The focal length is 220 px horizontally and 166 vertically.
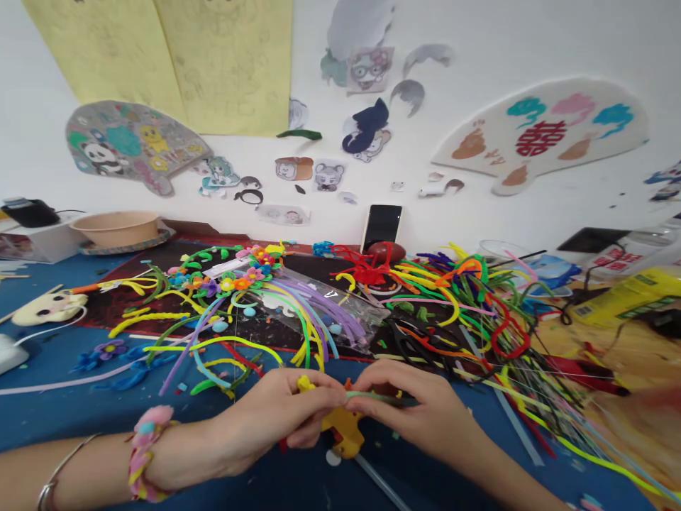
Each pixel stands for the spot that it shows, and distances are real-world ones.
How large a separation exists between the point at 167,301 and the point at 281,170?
0.420 metres

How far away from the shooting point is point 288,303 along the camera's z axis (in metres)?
0.376

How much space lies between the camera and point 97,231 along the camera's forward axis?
0.411 meters

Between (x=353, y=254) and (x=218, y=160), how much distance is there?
400mm

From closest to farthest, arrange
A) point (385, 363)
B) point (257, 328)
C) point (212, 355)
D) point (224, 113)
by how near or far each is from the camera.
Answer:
1. point (385, 363)
2. point (212, 355)
3. point (257, 328)
4. point (224, 113)

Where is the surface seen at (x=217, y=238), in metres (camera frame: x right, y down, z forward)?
(-0.348, -0.065, 0.587)

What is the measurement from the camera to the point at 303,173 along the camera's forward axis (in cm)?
49.1

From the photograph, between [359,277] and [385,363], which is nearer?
[385,363]

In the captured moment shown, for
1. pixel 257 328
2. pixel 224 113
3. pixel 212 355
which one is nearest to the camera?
pixel 212 355

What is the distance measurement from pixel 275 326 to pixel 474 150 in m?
0.560

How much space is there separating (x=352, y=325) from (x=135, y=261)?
0.488 m

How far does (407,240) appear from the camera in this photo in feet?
2.069

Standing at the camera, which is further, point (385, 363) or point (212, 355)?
point (212, 355)

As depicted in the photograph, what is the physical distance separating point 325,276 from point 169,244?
40.2 centimetres

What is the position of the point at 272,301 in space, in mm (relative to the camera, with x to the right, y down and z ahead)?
(-120, 107, 378)

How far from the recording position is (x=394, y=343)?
0.345 meters

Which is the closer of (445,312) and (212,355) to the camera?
(212,355)

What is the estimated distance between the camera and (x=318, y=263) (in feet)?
1.668

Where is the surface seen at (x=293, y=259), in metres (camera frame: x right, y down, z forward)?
(-0.111, 0.014, 0.508)

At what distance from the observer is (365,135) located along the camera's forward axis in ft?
1.474

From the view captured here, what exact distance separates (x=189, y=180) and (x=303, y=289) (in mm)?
432

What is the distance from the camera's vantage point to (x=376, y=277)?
1.428ft

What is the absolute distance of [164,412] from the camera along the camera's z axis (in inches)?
5.94
